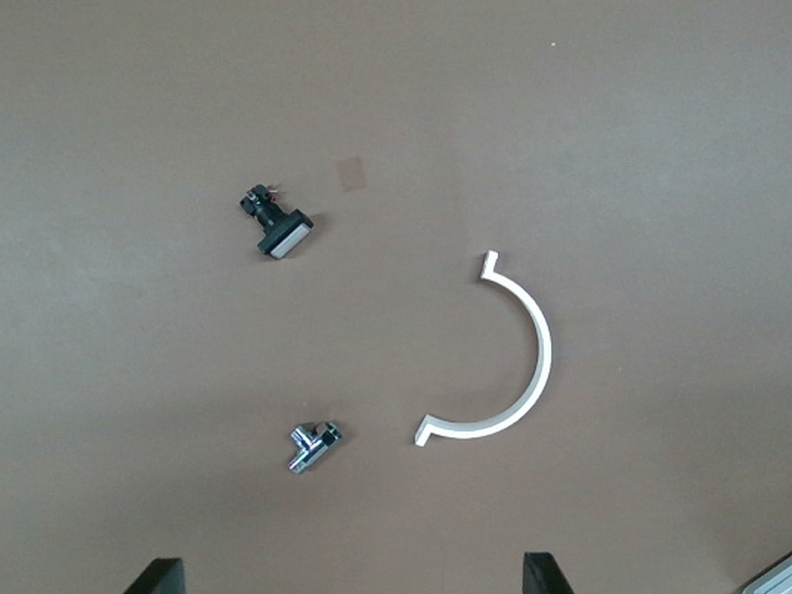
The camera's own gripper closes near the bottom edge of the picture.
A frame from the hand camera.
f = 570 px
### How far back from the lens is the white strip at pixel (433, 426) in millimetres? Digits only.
540

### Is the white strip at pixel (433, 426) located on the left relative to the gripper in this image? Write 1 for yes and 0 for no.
0

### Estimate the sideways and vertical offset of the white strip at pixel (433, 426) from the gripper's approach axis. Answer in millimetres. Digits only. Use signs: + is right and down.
48, 40

